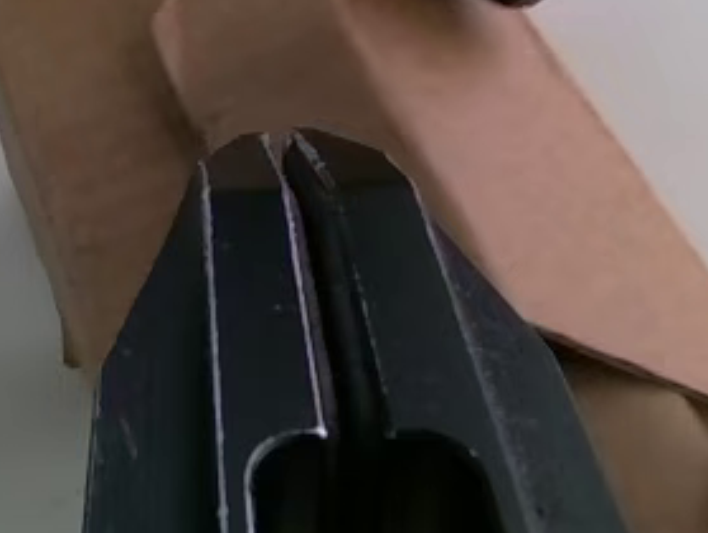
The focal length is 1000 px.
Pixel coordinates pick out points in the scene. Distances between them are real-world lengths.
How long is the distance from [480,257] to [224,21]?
43 millimetres

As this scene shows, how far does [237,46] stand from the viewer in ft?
0.388

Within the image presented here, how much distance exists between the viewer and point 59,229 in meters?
0.112

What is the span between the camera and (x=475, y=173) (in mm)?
111

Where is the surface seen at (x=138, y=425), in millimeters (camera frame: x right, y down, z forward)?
(-14, 10, 62)

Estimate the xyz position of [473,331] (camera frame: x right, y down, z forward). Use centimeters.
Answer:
(0.8, 0.4, 7.0)

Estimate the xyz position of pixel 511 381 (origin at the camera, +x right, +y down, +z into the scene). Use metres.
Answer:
(0.010, 0.007, 0.069)

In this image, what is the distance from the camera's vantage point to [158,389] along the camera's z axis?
0.208 feet

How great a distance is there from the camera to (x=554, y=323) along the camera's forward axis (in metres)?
0.103

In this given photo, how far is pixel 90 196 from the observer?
0.370 feet

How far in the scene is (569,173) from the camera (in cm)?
12.0

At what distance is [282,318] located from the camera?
67 millimetres

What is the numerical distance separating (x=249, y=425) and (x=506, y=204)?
0.057 m

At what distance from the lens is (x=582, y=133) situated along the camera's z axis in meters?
0.126

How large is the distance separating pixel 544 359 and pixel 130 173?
0.059 meters
